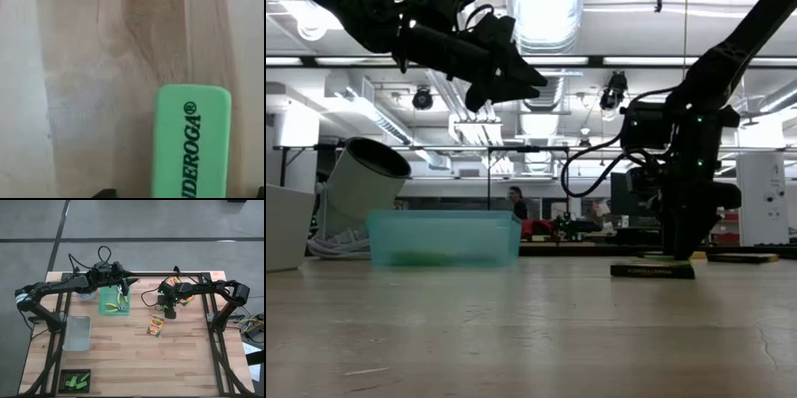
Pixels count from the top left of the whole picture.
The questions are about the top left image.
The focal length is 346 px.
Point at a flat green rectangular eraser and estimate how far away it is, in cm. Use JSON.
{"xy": [190, 178], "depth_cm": 9.9}
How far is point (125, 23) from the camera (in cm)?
10.3
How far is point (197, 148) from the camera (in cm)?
9.8
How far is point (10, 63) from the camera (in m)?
0.104
